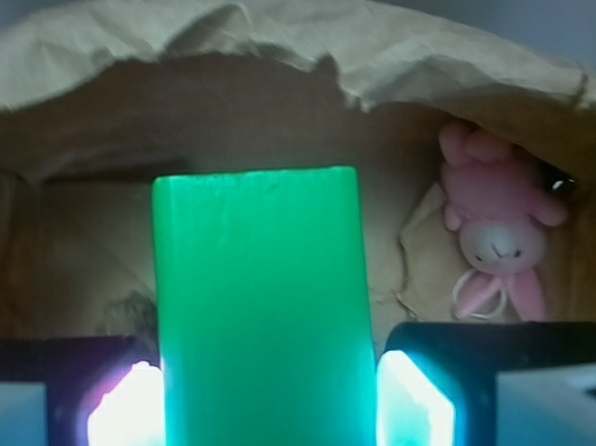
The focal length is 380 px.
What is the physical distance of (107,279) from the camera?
0.576 ft

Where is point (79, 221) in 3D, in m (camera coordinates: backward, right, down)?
(-0.177, -0.109, -0.001)

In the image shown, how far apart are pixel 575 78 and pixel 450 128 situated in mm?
84

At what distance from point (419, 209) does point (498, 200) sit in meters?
0.039

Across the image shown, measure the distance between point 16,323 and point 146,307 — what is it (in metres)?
0.069

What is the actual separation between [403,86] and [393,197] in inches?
4.57

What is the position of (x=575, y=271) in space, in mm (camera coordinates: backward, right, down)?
(-173, 124, 21)

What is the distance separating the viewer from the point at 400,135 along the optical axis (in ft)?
0.623

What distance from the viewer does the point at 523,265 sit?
0.571 feet

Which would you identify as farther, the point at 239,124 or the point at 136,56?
the point at 239,124

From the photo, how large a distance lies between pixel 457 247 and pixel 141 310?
0.157 metres

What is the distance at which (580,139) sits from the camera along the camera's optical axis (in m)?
0.112

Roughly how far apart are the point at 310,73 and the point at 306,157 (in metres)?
0.110

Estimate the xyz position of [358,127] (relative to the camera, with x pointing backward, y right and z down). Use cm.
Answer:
(-18.7, 2.9, -4.6)

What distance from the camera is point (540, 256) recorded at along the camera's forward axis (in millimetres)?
175

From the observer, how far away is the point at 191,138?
0.178 m

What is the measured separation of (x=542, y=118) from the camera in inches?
4.40

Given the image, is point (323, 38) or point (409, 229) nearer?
point (323, 38)

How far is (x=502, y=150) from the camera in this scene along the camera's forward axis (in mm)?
157

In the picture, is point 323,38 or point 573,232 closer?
point 323,38

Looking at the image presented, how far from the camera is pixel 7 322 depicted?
0.159 meters
